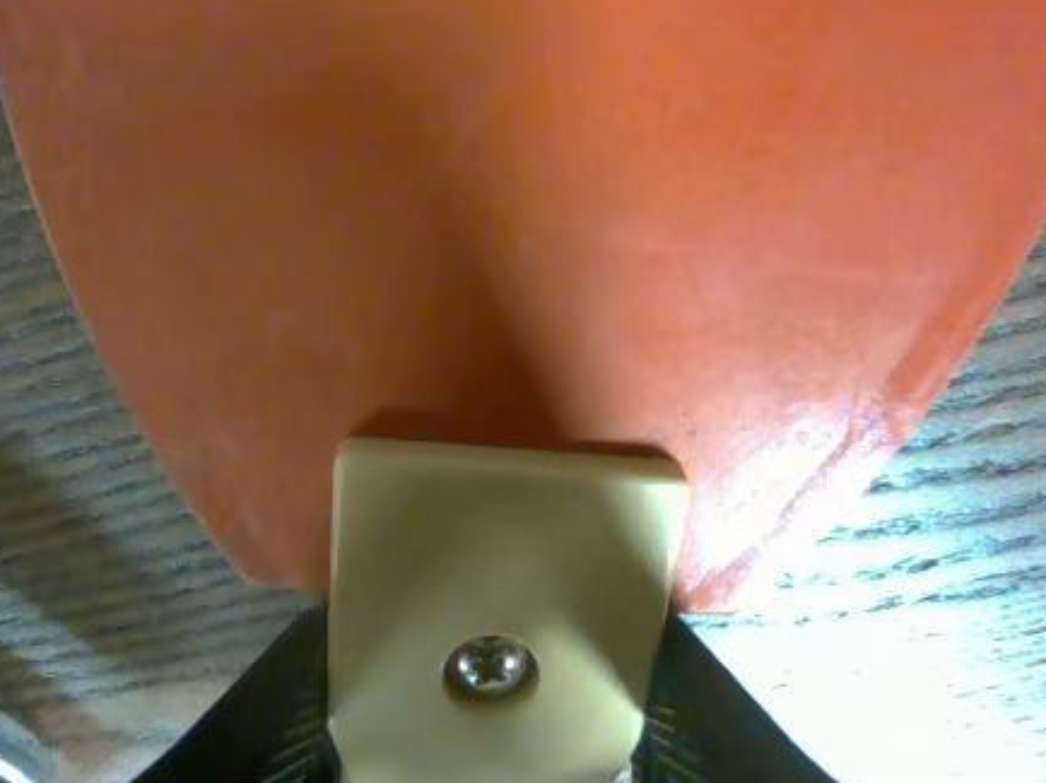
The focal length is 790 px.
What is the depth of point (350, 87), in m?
0.08
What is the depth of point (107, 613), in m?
0.10
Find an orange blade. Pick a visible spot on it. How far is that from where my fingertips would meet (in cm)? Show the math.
Where the fingertips would meet: pixel (475, 648), depth: about 9.5 cm
Orange blade: pixel (557, 220), depth: about 8.4 cm
Ahead = object depth - fingertip depth = 8.4 - 9.5 = -1.1 cm
Right of the fingertips: about 0.9 cm
Down from the fingertips: about -5.0 cm
Distance = sqrt(ahead^2 + right^2 + down^2) = sqrt((-1.1)^2 + 0.9^2 + (-5.0)^2) = 5.2 cm
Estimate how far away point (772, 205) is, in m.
0.08
